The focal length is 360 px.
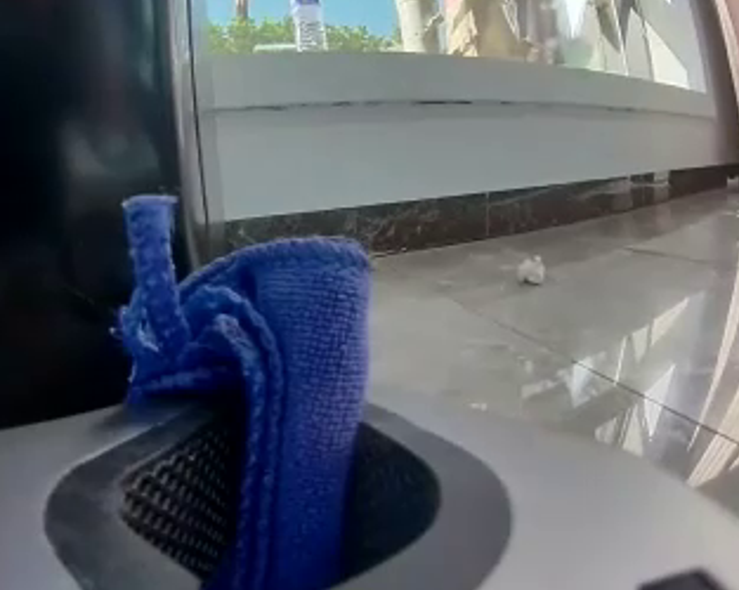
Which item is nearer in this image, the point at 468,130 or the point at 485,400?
the point at 485,400

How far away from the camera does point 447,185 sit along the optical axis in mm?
732

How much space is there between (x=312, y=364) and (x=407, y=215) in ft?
2.180

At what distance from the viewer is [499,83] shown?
696mm

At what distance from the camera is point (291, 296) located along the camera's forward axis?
0.082 meters

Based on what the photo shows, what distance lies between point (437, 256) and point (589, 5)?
1642 mm

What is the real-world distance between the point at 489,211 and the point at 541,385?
0.579 metres

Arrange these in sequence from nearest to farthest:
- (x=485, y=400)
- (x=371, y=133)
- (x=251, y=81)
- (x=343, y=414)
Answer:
1. (x=343, y=414)
2. (x=485, y=400)
3. (x=251, y=81)
4. (x=371, y=133)

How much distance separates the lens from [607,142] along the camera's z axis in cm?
91.0

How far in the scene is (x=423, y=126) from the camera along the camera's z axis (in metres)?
0.667

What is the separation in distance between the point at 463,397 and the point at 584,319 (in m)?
0.202

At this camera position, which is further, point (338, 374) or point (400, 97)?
point (400, 97)

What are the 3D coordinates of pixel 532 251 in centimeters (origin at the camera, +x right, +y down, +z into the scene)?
(31.8, -7.4, 69.3)

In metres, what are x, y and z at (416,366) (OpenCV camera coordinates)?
(0.043, 0.066, 0.342)

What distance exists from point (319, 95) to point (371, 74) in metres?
0.111

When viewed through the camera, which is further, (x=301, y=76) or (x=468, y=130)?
(x=468, y=130)

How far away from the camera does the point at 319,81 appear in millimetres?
550

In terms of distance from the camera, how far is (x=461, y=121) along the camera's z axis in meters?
0.698

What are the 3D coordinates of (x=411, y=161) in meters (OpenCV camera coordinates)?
(0.092, -0.259, 0.683)

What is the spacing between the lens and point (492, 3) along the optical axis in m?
0.717

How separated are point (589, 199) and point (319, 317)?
1.085 meters

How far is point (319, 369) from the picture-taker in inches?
3.21

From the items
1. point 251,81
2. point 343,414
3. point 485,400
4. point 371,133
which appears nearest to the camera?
point 343,414
